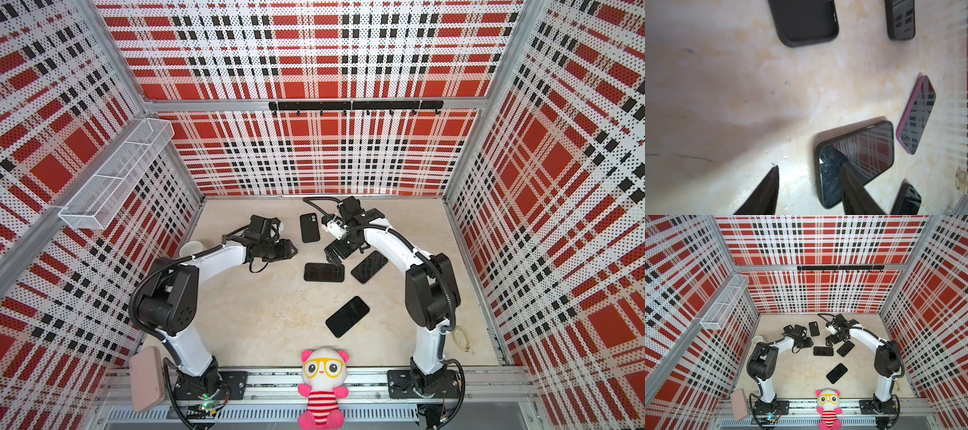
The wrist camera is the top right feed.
(1) fingers to the empty black phone case at [803, 20] how far
Report lengths in inches.
Solution: 5.5
